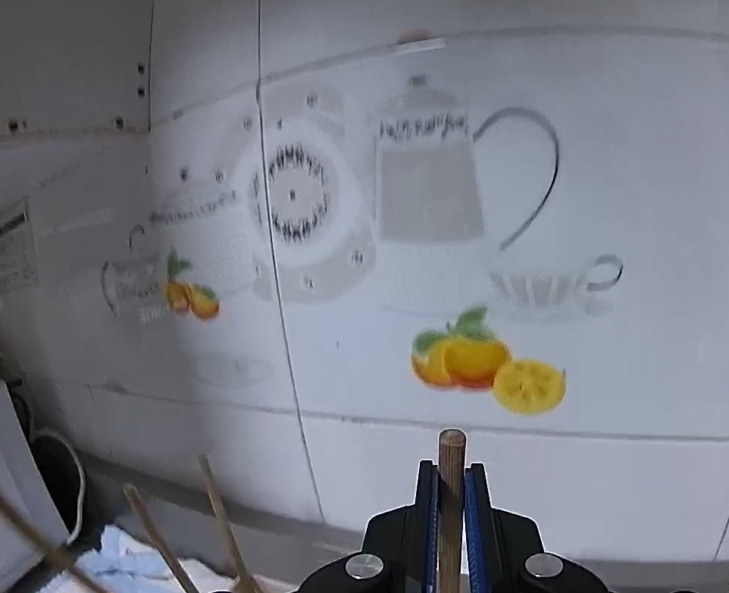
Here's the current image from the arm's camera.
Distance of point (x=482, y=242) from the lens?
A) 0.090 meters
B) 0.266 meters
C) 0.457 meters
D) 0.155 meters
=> B)
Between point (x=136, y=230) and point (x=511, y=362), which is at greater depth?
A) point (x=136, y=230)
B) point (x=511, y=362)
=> A)
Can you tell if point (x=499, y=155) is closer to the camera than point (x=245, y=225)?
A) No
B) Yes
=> B)
